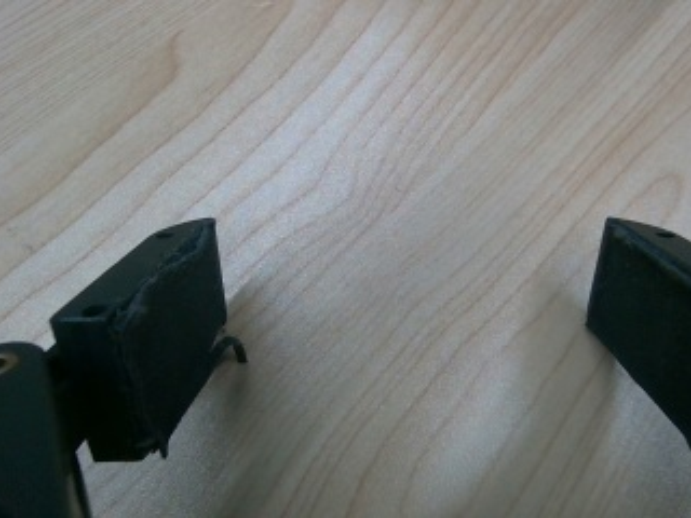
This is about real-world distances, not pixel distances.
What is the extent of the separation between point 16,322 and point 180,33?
0.090 meters

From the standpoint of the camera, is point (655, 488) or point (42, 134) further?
point (42, 134)

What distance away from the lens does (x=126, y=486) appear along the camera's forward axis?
3.51 inches

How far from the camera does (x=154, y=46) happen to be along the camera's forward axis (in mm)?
137

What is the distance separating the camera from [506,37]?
0.133 meters

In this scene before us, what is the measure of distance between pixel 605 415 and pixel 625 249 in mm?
37

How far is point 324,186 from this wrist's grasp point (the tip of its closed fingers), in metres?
0.030

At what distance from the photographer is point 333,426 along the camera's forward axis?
0.092 meters

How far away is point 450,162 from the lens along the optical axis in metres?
0.116

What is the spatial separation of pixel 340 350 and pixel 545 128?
78mm

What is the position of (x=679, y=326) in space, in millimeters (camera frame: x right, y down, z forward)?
(46, 9, 61)

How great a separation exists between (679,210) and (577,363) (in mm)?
48

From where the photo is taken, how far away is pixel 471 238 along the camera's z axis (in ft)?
0.351

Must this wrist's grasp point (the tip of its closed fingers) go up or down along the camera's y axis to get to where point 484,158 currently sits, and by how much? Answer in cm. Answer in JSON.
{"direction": "up", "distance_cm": 2.7}

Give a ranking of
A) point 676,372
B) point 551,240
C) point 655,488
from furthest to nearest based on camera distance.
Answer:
point 551,240, point 655,488, point 676,372

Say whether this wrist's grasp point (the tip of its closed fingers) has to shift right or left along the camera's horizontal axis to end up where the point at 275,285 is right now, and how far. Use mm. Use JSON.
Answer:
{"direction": "left", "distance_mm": 32}

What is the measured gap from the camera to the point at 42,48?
0.455 feet

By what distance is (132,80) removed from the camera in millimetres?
132

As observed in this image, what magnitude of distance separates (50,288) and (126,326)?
6.0 centimetres

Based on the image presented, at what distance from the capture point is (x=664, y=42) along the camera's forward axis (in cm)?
13.0

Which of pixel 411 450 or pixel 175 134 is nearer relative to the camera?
pixel 411 450

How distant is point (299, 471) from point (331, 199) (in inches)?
2.36

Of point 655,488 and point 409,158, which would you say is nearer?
point 655,488

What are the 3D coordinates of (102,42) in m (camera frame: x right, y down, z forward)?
(-0.070, -0.063, 0.139)

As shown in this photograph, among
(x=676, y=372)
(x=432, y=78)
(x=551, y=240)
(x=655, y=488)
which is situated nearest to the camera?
(x=676, y=372)

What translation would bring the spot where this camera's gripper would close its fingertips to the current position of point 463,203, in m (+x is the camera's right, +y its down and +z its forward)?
(0.011, -0.015, 0.000)

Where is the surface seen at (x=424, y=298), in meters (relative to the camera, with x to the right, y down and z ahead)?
(0.017, 0.009, 0.102)
